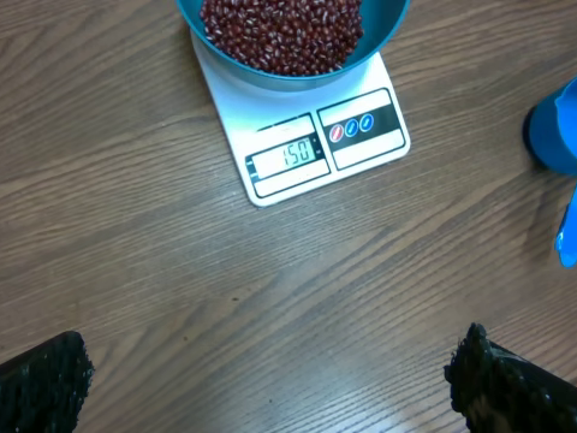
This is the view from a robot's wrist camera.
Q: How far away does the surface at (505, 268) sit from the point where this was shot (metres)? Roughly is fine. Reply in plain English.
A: The surface at (505, 268) sits 0.36 metres from the camera.
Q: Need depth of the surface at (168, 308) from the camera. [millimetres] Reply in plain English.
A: The surface at (168, 308) sits 330 millimetres from the camera.
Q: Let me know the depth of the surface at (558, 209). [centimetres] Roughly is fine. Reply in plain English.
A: The distance between the lens and the surface at (558, 209) is 37 centimetres.
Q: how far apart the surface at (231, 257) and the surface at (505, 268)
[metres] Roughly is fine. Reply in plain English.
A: In the real scene, the surface at (231, 257) and the surface at (505, 268) are separated by 0.25 metres, point to point.
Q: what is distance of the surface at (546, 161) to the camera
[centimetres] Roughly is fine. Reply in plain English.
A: Relative to the camera, the surface at (546, 161) sits at a depth of 36 centimetres.
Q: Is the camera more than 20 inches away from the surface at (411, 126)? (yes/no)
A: No
